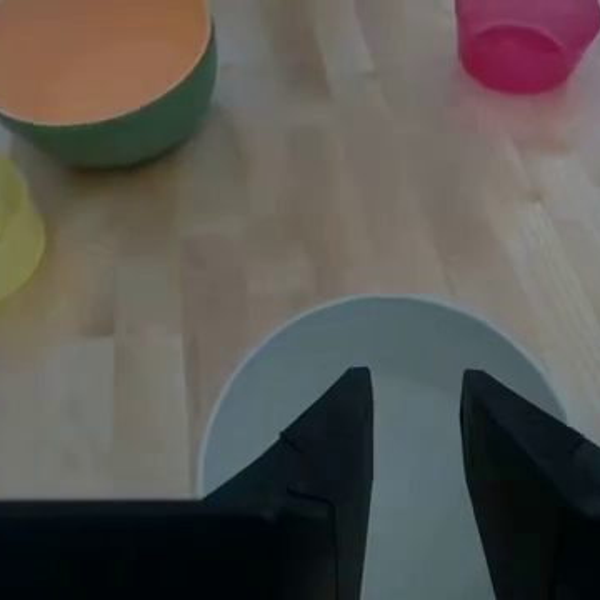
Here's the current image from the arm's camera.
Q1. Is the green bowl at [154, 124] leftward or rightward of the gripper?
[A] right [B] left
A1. B

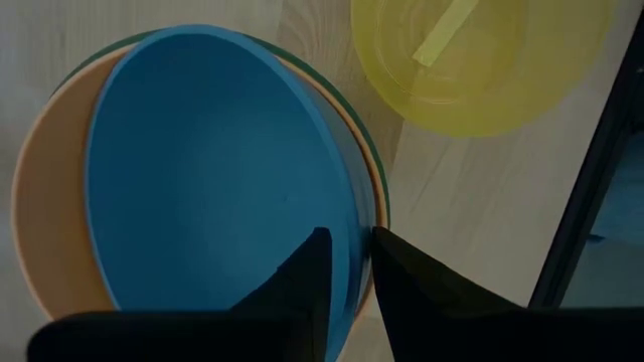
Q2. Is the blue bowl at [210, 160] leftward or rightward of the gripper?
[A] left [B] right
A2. A

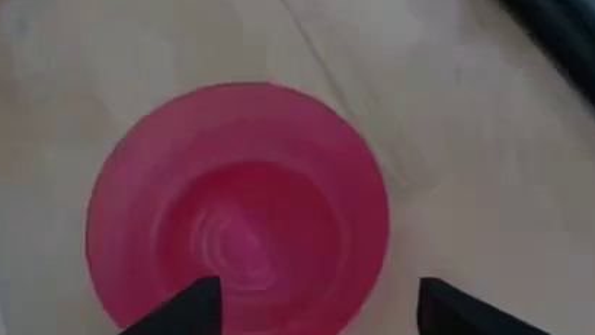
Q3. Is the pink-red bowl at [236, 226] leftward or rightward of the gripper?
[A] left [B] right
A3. A

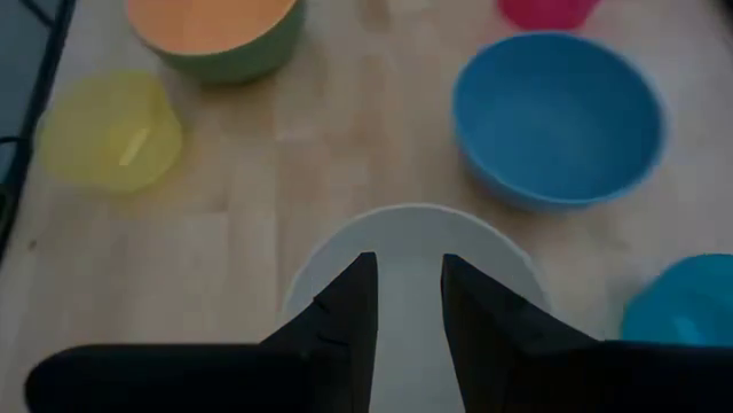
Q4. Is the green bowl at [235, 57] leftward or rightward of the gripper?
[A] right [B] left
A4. B

